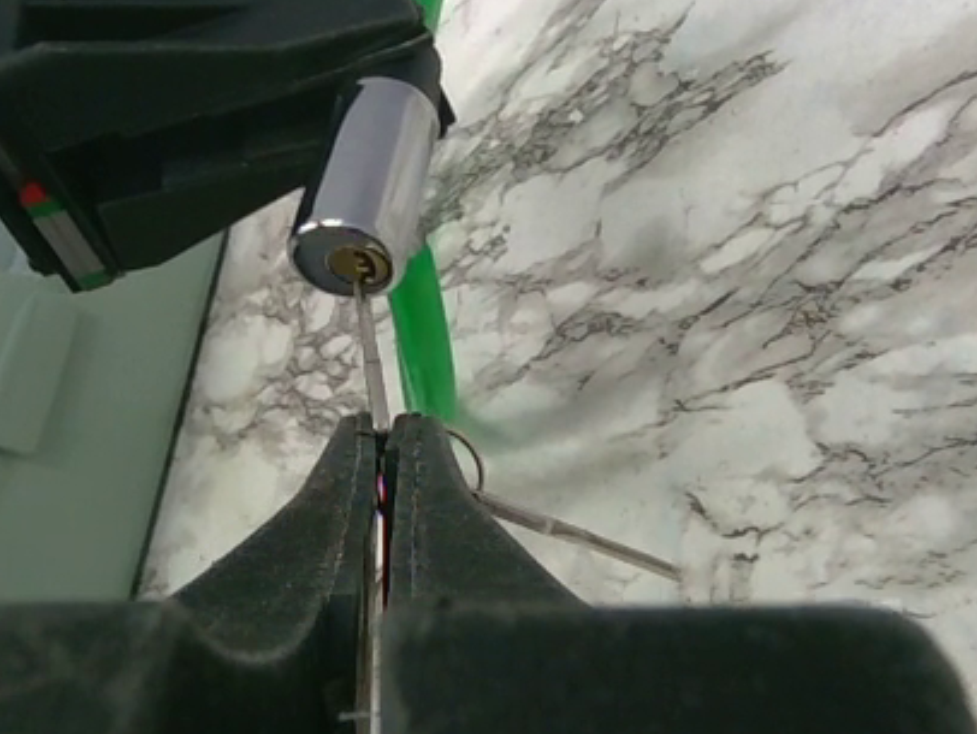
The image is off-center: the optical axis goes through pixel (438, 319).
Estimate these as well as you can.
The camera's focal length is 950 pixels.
Prompt: What are the camera-frame x, y, z coordinates of the cylinder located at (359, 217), in mm? The axes are x right, y down, z forward.
Response: [-14, -18, 165]

Prompt: Hey, could you tell me where the green tube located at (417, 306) sits relative to the gripper camera? Give me x, y, z in mm, with the axes defined as x right, y down, z forward.
Response: [-4, -3, 205]

